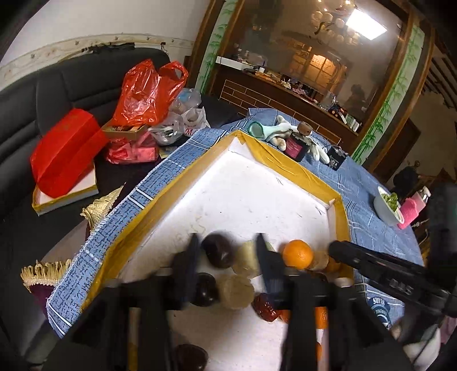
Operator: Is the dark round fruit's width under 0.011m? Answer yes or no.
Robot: no
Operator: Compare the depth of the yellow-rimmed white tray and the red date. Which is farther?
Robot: the yellow-rimmed white tray
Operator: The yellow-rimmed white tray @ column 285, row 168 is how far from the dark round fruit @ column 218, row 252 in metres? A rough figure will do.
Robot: 0.20m
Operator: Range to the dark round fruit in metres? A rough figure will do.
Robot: 0.15m
